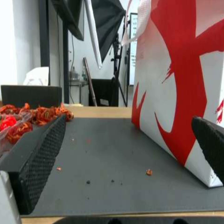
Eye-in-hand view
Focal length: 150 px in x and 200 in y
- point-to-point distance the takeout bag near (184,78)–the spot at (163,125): 84 mm
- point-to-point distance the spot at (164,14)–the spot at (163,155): 191 mm
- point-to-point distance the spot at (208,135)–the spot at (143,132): 287 mm
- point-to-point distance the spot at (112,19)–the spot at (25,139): 1380 mm
